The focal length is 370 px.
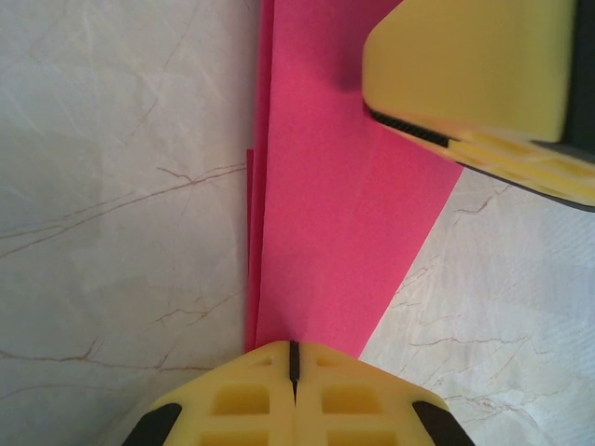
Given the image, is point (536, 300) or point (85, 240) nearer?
point (85, 240)

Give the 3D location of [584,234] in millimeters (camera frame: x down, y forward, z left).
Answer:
(7, 234, -183)

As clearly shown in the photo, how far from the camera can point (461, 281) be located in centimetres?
14.6

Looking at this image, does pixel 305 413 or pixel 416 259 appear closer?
pixel 305 413

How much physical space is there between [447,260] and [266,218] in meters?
0.083

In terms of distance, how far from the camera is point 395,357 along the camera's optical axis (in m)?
0.125

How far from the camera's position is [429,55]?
0.204 feet

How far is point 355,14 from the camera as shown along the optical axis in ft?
0.321

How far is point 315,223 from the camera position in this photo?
9.8 cm

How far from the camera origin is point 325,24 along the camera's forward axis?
0.093 meters

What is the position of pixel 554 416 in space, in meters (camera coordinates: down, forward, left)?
(0.118, 0.223, -0.157)

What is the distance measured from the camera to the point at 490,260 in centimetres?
16.0

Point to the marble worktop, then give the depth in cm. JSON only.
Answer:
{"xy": [111, 232], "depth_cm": 6.9}

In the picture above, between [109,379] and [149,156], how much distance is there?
4.5 centimetres

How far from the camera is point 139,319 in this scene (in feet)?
0.240

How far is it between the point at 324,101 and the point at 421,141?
28 mm

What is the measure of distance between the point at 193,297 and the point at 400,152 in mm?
76

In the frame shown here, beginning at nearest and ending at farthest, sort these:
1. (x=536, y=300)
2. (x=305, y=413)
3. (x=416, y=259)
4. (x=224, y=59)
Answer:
(x=305, y=413) < (x=224, y=59) < (x=416, y=259) < (x=536, y=300)
